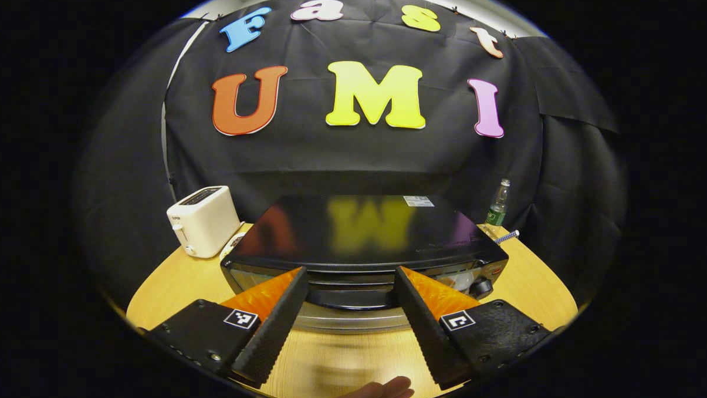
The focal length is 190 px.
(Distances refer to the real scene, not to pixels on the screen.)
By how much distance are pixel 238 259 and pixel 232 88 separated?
2.330ft

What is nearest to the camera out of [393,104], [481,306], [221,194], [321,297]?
[481,306]

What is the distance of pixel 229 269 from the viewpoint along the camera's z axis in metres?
0.15

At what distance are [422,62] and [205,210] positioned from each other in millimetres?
892

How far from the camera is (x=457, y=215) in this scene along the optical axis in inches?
9.78

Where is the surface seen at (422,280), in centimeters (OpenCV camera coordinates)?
(5.1, 6.8, 11.9)

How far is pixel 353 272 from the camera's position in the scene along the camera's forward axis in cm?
15.0

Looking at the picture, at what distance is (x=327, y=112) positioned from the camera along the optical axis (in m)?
0.54

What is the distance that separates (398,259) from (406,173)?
0.49m

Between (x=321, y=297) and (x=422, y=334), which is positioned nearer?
(x=422, y=334)

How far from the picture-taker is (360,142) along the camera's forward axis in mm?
578

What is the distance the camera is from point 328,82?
50.9 cm

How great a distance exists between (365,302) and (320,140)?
0.55 m

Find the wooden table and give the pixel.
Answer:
(171, 282)

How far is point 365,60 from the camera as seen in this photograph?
48.8cm

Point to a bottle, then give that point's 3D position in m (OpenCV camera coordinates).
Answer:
[498,202], at (0.420, 0.013, 0.425)

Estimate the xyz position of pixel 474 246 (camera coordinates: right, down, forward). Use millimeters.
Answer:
(138, 62, 174)

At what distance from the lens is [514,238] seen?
1.443 feet

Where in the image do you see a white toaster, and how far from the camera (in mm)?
(202,221), 349 mm

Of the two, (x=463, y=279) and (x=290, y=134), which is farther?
(x=290, y=134)
